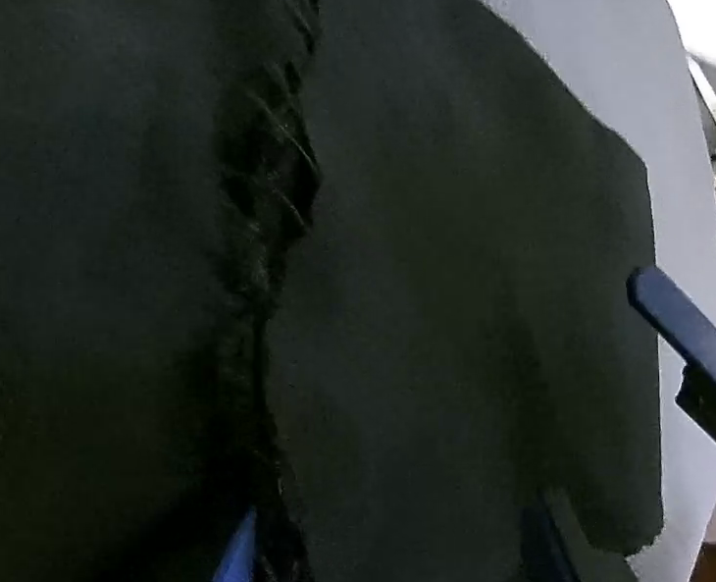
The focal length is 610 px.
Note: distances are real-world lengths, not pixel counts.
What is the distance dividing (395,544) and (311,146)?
0.096 metres

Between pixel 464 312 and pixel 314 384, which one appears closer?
pixel 314 384

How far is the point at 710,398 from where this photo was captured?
8.97 inches

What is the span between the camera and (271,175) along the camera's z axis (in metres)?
0.126

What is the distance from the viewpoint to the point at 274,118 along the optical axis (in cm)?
12.8

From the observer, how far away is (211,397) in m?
0.110

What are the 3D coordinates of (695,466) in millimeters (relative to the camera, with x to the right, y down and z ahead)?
(274, 140, 419)

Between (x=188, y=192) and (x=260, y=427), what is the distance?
0.048 meters

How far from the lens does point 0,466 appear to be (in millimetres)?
80

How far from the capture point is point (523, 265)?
203 mm

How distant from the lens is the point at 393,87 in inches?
6.33

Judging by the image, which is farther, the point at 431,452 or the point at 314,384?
the point at 431,452

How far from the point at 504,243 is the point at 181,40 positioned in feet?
0.409

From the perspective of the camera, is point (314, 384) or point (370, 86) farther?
point (370, 86)

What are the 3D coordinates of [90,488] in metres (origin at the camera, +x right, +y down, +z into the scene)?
(-0.045, 0.032, 0.090)

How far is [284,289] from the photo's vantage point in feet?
0.408

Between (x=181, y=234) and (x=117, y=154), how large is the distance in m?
0.020

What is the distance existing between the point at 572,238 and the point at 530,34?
0.362ft

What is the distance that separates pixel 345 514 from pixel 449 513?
4.0 cm

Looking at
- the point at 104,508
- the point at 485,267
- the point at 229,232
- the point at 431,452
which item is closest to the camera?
the point at 104,508

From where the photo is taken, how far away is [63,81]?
0.306ft

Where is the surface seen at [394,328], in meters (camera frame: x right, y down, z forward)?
(0.009, 0.009, 0.148)

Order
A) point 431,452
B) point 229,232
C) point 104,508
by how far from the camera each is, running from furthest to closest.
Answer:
point 431,452 > point 229,232 > point 104,508
